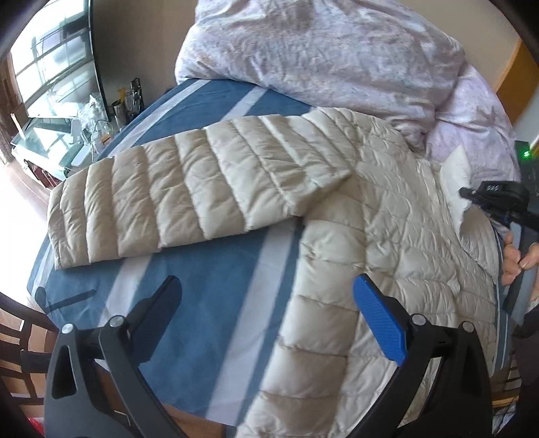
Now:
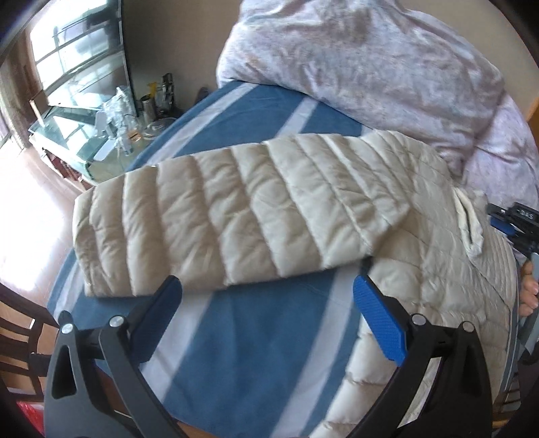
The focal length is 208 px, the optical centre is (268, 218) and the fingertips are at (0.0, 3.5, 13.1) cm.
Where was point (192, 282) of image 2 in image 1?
[133, 246]
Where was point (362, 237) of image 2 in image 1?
[286, 198]
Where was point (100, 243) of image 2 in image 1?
[66, 223]
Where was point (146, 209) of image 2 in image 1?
[101, 191]
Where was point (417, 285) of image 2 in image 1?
[359, 247]
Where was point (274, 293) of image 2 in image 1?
[204, 255]
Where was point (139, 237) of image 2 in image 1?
[95, 213]
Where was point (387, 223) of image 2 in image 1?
[316, 186]
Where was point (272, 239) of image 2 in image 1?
[199, 206]
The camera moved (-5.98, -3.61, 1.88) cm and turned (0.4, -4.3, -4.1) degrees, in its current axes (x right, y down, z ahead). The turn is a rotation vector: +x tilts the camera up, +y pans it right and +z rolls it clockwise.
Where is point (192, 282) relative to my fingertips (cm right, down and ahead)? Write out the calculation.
Match in image 1: (133, 246)
Lens distortion: large, but it mostly cancels out here
With the camera's turn undone = (133, 246) rotated by (-0.4, 4.3, 4.1) degrees = (152, 237)
Parallax in y = 237 - 282 = -45 px
Pixels from centre = 237 - 218 = 19 px
Depth = (focal length * move down - pixels from centre * move ahead) / parallax = (208 * (-3.61) - 19 * 1.88) / (-45) = (-750.88 - 35.72) / (-45) = -786.6 / (-45) = 17.5 cm
Right of the camera ≈ -7.0 cm
Down from the camera ≈ 5.9 cm
From the fingertips = (right, down, depth) - fingertips = (-7.0, 5.9, 17.5) - (0.0, 3.5, 13.1) = (-7.0, 2.4, 4.4) cm
If I closed now, would that point be between the fingertips? no
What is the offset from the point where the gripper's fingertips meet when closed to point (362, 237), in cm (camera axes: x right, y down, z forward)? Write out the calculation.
Match in image 1: (286, 198)
Lens distortion: too large to triangulate
Depth by eye ≈ 19.4 cm
Right of the camera ≈ 9.5 cm
Down from the camera ≈ 1.8 cm
From the fingertips = (right, down, depth) - fingertips = (9.5, 1.8, 19.4) - (0.0, 3.5, 13.1) = (9.5, -1.7, 6.3) cm
If I closed now, would that point be between the fingertips? no
